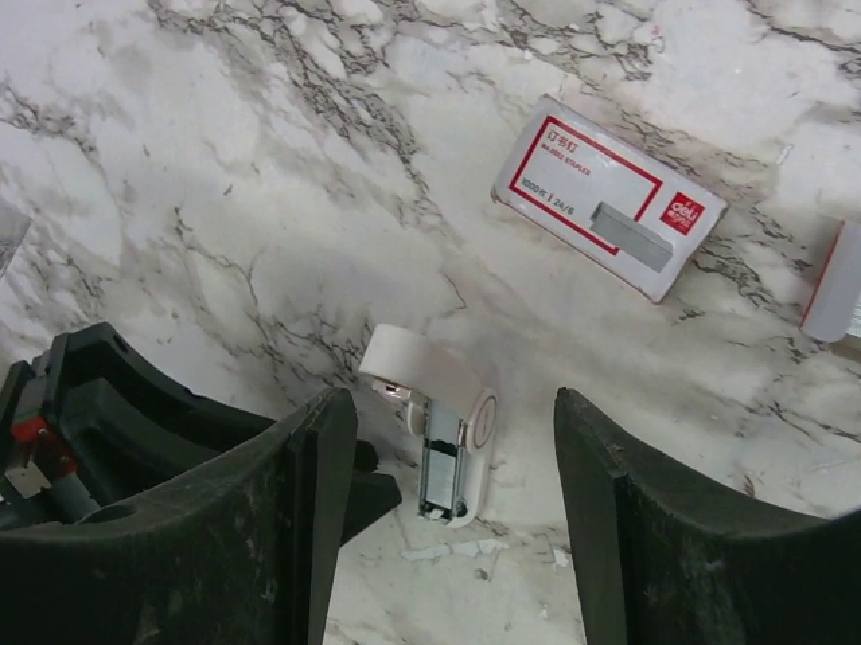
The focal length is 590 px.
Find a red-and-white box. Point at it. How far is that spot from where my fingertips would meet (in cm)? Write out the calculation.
Where the fingertips would meet: pixel (452, 400), depth: about 14.9 cm
Red-and-white box: pixel (610, 200), depth: about 18.5 cm
Ahead = object depth - fingertip depth = 18.5 - 14.9 = 3.6 cm
Right of the fingertips: about 4.9 cm
Down from the fingertips: about -5.8 cm
Total distance = sqrt(ahead^2 + right^2 + down^2) = sqrt(3.6^2 + 4.9^2 + (-5.8)^2) = 8.4 cm
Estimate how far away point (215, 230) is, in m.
0.274
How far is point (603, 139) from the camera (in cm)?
18.2
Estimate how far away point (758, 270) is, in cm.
18.5
